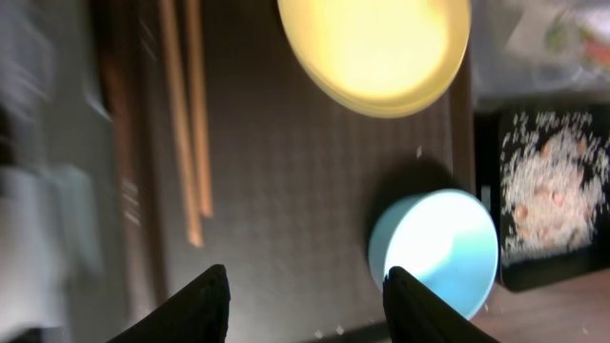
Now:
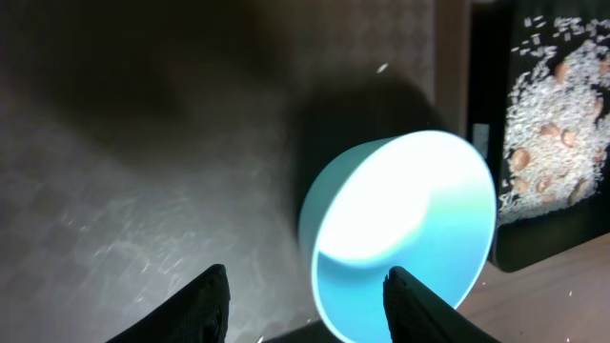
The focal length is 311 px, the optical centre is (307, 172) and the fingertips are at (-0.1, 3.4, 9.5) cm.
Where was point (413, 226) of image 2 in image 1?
[444, 256]
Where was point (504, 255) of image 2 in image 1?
[512, 283]
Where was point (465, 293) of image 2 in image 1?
[478, 305]
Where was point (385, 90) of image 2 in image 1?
[421, 167]
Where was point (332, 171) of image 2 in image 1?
[388, 214]
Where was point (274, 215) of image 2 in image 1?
[352, 243]
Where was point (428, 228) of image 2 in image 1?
[453, 258]
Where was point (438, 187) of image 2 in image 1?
[459, 229]
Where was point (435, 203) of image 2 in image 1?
[457, 240]
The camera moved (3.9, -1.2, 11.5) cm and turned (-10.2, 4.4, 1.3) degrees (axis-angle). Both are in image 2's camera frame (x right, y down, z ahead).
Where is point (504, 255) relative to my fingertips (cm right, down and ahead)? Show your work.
Match in image 1: (512, 283)
Lens distortion: small
Corrected for the turn = (512, 283) rotated by (10.2, -4.4, -1.3) degrees = (473, 216)
Parallax in y = 216 - 255 = -39 px
Pixels from centre = 216 - 172 = 44 px
Depth = (focal length * move down - pixels from centre * move ahead) / parallax = (311 * (-1.2) - 44 * 11.5) / (-39) = (-373.2 - 506) / (-39) = -879.2 / (-39) = 22.5 cm
Right of the camera: about 14.5 cm
Down from the camera: about 6.1 cm
Offset = (right, down, depth) - fingertips = (14.5, 6.1, 22.5) - (-0.1, 3.4, 9.5) = (14.6, 2.7, 13.0) cm
Between the fingers? no
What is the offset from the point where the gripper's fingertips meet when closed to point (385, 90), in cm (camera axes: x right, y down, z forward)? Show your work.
Match in image 1: (421, 167)
Lens distortion: small
Corrected for the turn = (421, 167) rotated by (10.2, -4.4, -1.3) degrees = (396, 109)
Parallax in y = 109 - 90 = 19 px
Pixels from centre = 109 - 172 = -63 px
Depth = (focal length * move down - pixels from centre * move ahead) / parallax = (311 * (-1.2) - (-63) * 11.5) / 19 = (-373.2 - (-724.5)) / 19 = 351.3 / 19 = 18.5 cm
Right of the camera = (x - centre x) * depth / focal length = (385 - 307) * 18.5 / 311 = 4.6 cm
Down from the camera = (y - centre y) * depth / focal length = (90 - 172) * 18.5 / 311 = -4.9 cm
Offset = (right, down, depth) - fingertips = (4.6, -4.9, 18.5) - (-0.1, 3.4, 9.5) = (4.7, -8.3, 9.0) cm
Between the fingers? no
